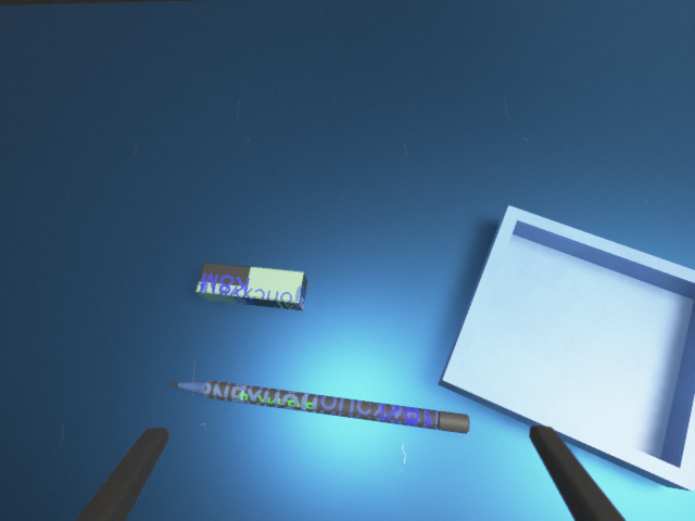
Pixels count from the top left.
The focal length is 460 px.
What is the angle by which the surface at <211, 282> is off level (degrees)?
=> 0°
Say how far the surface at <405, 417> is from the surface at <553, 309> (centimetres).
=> 9.3 centimeters
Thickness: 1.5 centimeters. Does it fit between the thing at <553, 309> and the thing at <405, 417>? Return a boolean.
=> false
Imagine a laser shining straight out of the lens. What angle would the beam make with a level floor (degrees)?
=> 68°
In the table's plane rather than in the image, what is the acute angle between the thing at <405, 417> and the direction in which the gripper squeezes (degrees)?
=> 8°
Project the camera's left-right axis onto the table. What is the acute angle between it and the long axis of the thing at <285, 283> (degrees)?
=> 7°
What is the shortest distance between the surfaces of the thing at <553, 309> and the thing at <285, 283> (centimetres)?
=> 7.8 centimeters
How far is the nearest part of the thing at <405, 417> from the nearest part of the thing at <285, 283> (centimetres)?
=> 4.1 centimeters
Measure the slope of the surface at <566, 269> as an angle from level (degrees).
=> 0°
